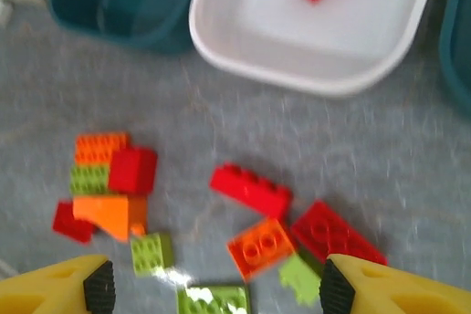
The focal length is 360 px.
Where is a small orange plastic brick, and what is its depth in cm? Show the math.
Position in the image: (257, 248)
Opposite edges: (234, 262), (287, 231)
Size in the image = sqrt((287 - 234)^2 + (262 - 231)^2) = 61 px
Physical size ≈ 5.0 cm
Depth = focal length * physical size / size in the image = 360 * 5.0 / 61 = 29.5 cm
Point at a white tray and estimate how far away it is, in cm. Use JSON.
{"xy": [255, 27], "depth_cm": 32.7}
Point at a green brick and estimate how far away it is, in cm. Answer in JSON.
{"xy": [204, 306], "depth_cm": 30.1}
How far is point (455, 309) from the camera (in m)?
0.07
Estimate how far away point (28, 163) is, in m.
0.42
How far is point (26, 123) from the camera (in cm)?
42.9
